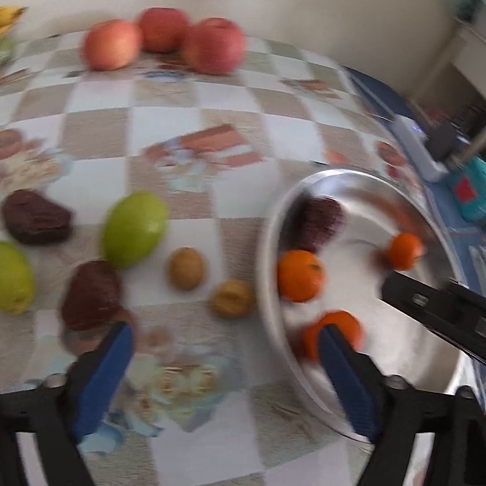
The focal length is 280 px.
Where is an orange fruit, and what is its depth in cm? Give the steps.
Position in the image: (301, 274)
Opposite edges: (301, 249), (301, 302)
Apparent span = 302 - 249 = 53 px
Physical span: about 3.5 cm
Depth = focal length * physical span / apparent span = 280 * 3.5 / 53 = 18.5 cm
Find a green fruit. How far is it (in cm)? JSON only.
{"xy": [5, 274], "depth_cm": 11.9}
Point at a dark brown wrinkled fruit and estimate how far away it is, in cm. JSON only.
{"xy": [32, 219], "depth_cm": 14.4}
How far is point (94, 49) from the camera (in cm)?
22.1
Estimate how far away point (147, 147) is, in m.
0.214
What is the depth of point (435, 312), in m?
0.105
